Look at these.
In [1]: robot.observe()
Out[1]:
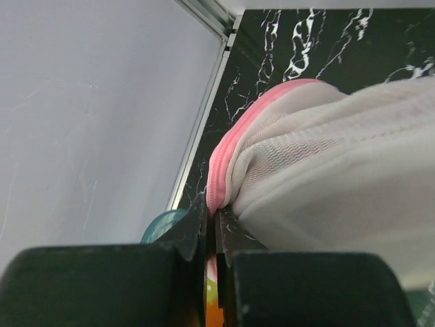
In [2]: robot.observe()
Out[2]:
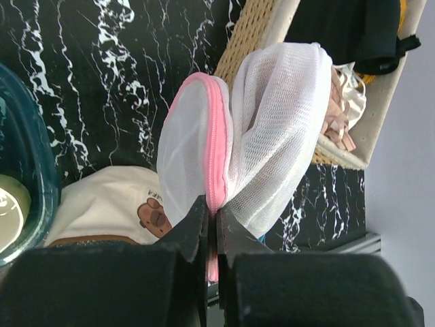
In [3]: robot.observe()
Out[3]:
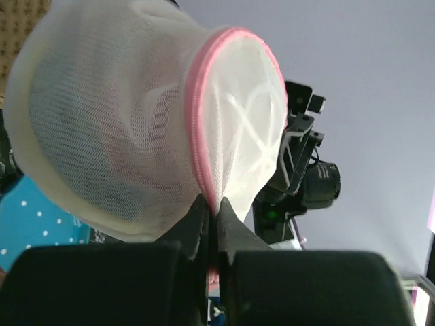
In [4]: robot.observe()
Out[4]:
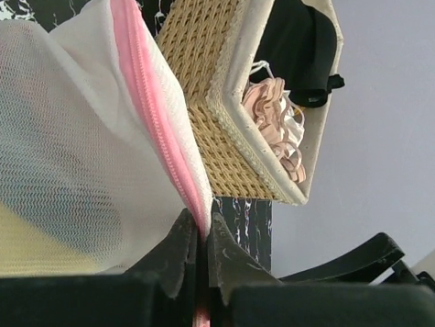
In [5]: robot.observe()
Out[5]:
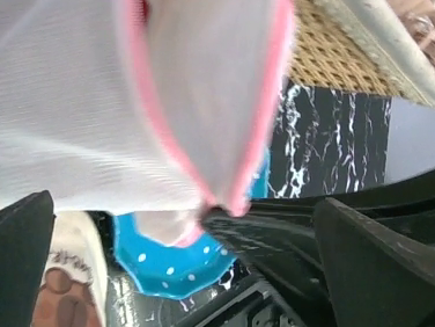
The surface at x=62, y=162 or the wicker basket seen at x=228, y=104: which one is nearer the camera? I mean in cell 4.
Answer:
The surface at x=62, y=162 is closer.
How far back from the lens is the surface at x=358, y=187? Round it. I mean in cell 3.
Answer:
Its depth is about 90cm.
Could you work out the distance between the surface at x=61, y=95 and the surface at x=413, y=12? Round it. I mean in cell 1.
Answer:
That's roughly 41cm.
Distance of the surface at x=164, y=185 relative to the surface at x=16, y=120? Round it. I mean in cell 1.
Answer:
The distance is about 25cm.
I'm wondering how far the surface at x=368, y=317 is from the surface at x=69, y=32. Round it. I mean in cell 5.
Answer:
approx 15cm
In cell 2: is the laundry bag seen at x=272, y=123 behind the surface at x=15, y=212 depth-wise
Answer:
no
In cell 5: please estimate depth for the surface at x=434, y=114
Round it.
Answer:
73cm.
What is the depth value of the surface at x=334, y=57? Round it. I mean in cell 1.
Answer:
I'd estimate 33cm.
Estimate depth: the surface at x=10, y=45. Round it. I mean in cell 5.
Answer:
It's 19cm away.
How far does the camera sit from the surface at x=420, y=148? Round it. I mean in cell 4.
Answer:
74cm or so.
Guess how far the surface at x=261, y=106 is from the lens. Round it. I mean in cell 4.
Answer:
I'd say 50cm.
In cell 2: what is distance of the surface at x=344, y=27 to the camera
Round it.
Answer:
40cm, roughly.
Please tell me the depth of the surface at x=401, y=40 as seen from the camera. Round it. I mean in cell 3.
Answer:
Around 75cm.
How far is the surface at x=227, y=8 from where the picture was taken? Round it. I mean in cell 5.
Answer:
Roughly 17cm.
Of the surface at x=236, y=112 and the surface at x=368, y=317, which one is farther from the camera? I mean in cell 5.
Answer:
The surface at x=236, y=112 is farther.
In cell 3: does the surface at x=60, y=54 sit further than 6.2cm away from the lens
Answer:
yes
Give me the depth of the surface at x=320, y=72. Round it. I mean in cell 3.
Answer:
Close to 78cm.
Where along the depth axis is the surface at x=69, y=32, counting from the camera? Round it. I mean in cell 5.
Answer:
Close to 18cm.
